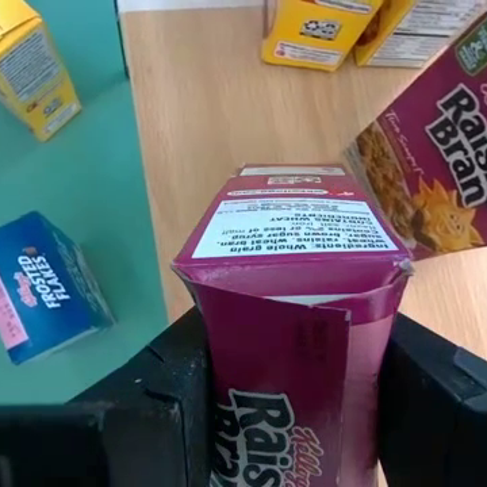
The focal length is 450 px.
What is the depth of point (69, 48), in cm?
38.0
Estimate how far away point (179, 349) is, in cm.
7.6
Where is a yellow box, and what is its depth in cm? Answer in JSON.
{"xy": [314, 27], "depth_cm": 21.4}
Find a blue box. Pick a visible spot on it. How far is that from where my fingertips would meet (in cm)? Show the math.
Where the fingertips would meet: pixel (312, 315), depth ~ 10.9 cm
Blue box: pixel (31, 271), depth ~ 22.5 cm
Ahead = object depth - fingertip depth = 22.5 - 10.9 = 11.6 cm
Right of the fingertips ~ -13.0 cm
Down from the fingertips ~ -0.2 cm
Straight-line distance = sqrt(ahead**2 + right**2 + down**2) = sqrt(11.6**2 + (-13.0)**2 + (-0.2)**2) = 17.4 cm
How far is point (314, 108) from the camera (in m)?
0.245
